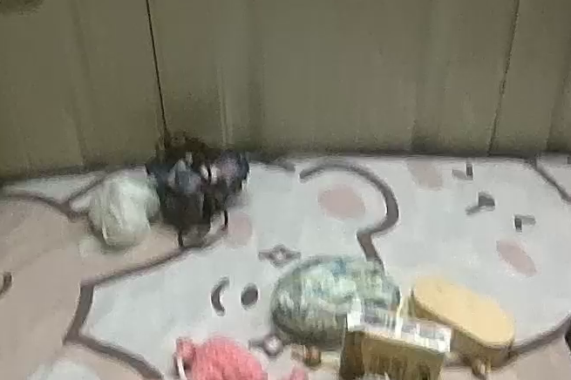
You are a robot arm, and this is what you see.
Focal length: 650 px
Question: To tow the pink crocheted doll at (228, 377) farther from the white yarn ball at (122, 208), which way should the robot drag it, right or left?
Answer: right

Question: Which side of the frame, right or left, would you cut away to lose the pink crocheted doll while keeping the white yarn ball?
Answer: right

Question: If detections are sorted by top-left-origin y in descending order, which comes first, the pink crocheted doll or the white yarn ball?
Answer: the pink crocheted doll

